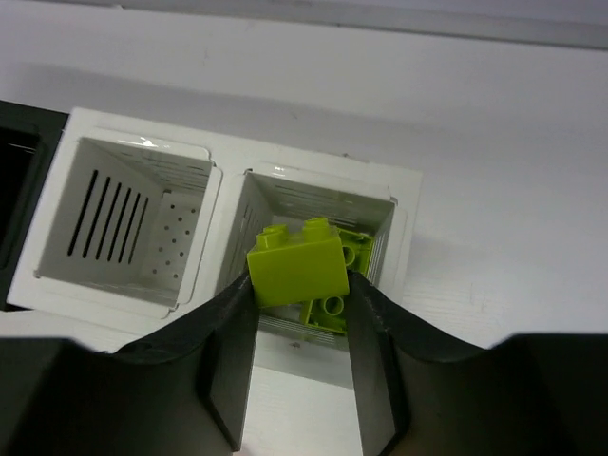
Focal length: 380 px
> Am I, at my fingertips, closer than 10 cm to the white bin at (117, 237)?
Nope
